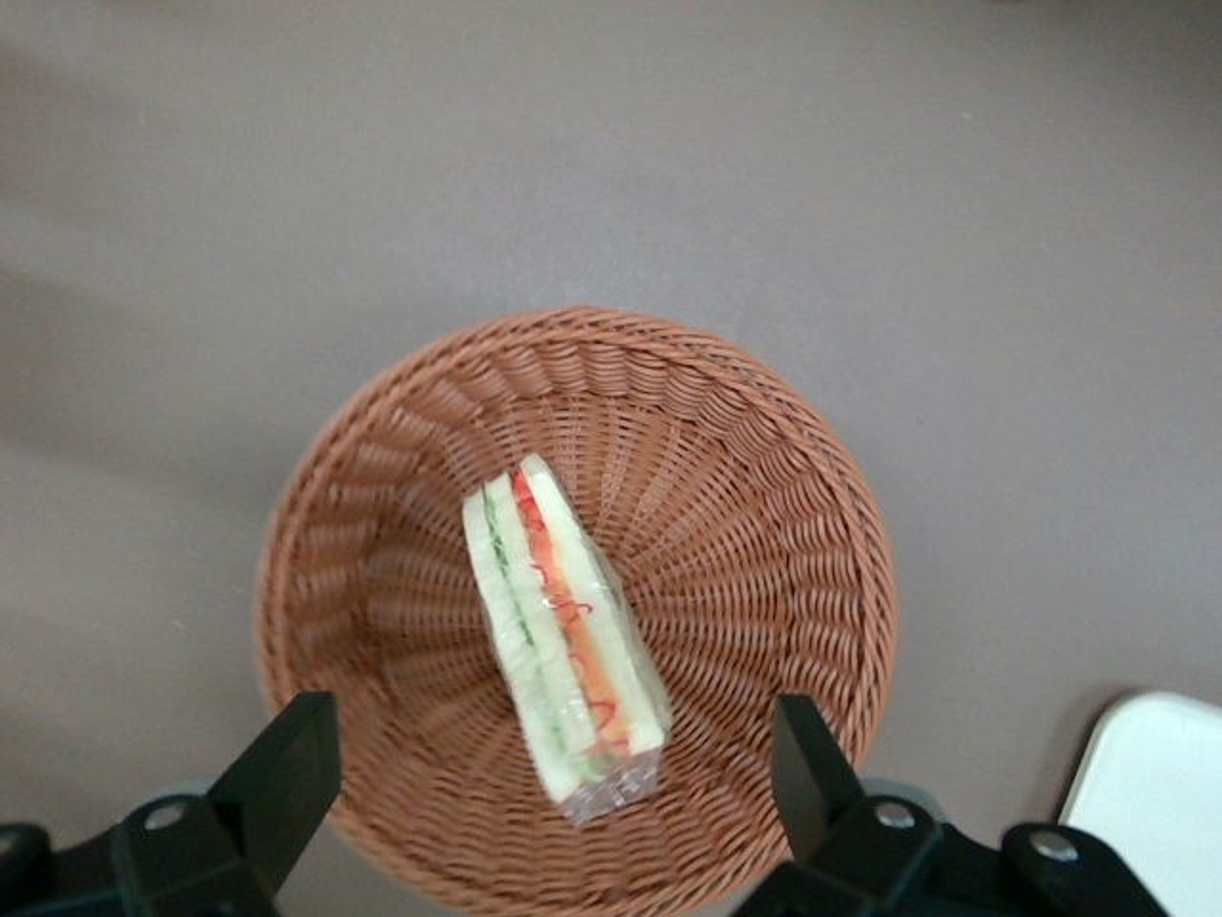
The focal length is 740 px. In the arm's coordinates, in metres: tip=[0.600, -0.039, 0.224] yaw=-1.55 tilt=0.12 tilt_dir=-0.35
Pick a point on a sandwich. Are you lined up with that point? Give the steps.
Sandwich: pixel (560, 640)
Going straight down, the gripper lands at: (570, 577)
Offset right in the image: about -0.003 m
Offset up in the image: about -0.023 m
Image right, in the arm's axes = (cos(yaw), sin(yaw)) = (cos(-1.55), sin(-1.55)) = (0.021, -1.000)
Image up, in the arm's axes = (-sin(yaw), cos(yaw)) = (1.000, 0.021)
Move = offset right * image right + offset up * image up = -0.003 * (0.021, -1.000) + (-0.023) * (1.000, 0.021) = (-0.023, 0.003) m
Target = tip + move = (0.600, -0.039) + (-0.023, 0.003) = (0.577, -0.036) m
Distance to move = sqrt((-0.023)^2 + 0.003^2) = 0.023 m
Lined up (within 0.02 m)? 0.023 >= 0.02, so no
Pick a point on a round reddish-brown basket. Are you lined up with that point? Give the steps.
Round reddish-brown basket: pixel (781, 497)
Going straight down, the gripper lands at: (570, 577)
Offset right in the image: about 0.105 m
Offset up in the image: about 0.025 m
Image right, in the arm's axes = (cos(yaw), sin(yaw)) = (cos(-1.55), sin(-1.55)) = (0.021, -1.000)
Image up, in the arm's axes = (-sin(yaw), cos(yaw)) = (1.000, 0.021)
Move = offset right * image right + offset up * image up = 0.105 * (0.021, -1.000) + 0.025 * (1.000, 0.021) = (0.027, -0.104) m
Target = tip + move = (0.600, -0.039) + (0.027, -0.104) = (0.627, -0.143) m
Distance to move = sqrt(0.027^2 + (-0.104)^2) = 0.107 m
Lined up (within 0.02 m)? 0.107 >= 0.02, so no
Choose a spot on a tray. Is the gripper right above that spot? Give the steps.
Tray: pixel (1161, 793)
Going straight down, the gripper lands at: (570, 577)
Offset right in the image: about 0.329 m
Offset up in the image: about -0.149 m
Image right, in the arm's axes = (cos(yaw), sin(yaw)) = (cos(-1.55), sin(-1.55)) = (0.021, -1.000)
Image up, in the arm's axes = (-sin(yaw), cos(yaw)) = (1.000, 0.021)
Move = offset right * image right + offset up * image up = 0.329 * (0.021, -1.000) + (-0.149) * (1.000, 0.021) = (-0.142, -0.332) m
Target = tip + move = (0.600, -0.039) + (-0.142, -0.332) = (0.458, -0.371) m
Distance to move = sqrt((-0.142)^2 + (-0.332)^2) = 0.361 m
Lined up (within 0.02 m)? 0.361 >= 0.02, so no
